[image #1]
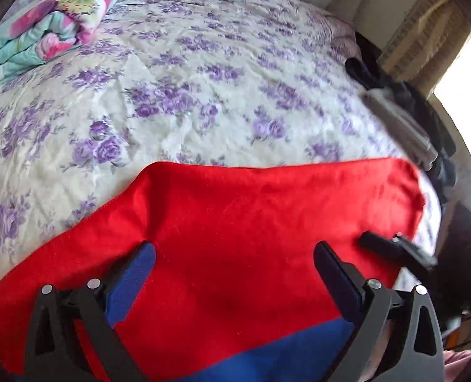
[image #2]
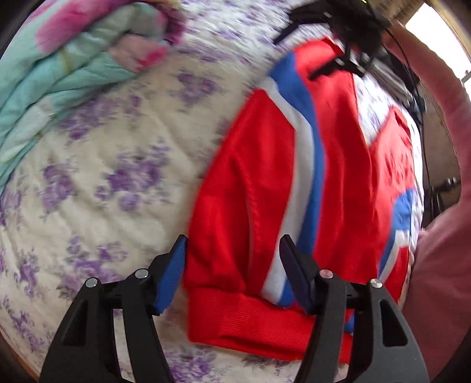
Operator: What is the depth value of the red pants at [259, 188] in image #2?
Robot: The camera is 0.138 m from the red pants at [259, 188] in image #2.
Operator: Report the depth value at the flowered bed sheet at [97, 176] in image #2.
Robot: About 0.112 m from the camera.
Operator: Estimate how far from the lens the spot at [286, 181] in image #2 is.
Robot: About 0.143 m from the camera.
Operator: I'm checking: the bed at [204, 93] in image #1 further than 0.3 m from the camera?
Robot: No
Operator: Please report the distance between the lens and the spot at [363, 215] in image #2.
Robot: The camera is 0.159 m from the spot at [363, 215] in image #2.
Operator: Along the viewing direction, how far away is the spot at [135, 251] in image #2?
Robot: Roughly 0.110 m.
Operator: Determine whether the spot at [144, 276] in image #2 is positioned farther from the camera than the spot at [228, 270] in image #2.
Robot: No
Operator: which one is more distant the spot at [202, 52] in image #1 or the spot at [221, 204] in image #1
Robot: The spot at [202, 52] in image #1 is deeper.
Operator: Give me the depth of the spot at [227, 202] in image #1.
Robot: 0.124 m.
